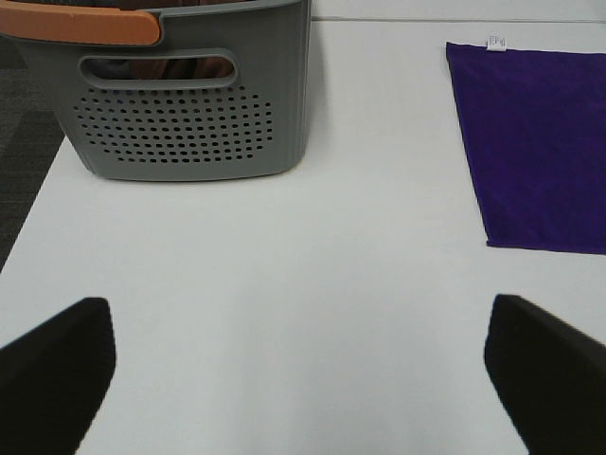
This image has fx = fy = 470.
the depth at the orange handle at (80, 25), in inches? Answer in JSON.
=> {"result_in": 13.0}
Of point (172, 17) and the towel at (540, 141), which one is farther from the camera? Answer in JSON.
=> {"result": "towel at (540, 141)"}
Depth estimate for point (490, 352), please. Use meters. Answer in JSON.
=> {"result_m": 0.121}
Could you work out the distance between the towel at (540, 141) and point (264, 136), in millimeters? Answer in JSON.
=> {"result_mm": 314}
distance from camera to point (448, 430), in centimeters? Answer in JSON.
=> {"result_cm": 33.3}
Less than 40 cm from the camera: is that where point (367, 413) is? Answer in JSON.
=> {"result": true}
